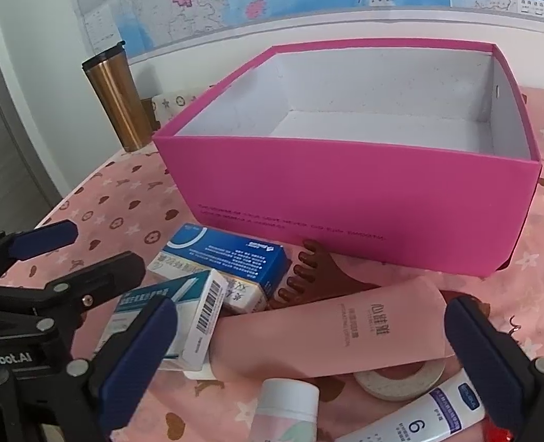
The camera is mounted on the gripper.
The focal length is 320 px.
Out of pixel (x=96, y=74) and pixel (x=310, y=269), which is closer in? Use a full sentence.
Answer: In the comparison between pixel (x=96, y=74) and pixel (x=310, y=269), the closer to the camera is pixel (x=310, y=269).
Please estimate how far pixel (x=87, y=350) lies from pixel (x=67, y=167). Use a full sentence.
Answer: distance from pixel (x=87, y=350) to pixel (x=67, y=167) is roughly 124.4 centimetres
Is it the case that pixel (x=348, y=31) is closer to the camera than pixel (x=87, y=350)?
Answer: No.
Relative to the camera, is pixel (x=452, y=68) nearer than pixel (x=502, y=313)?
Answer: No.
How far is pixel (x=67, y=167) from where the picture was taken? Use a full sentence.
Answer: Pixel (x=67, y=167) lies at roughly 118.0 centimetres from the camera.
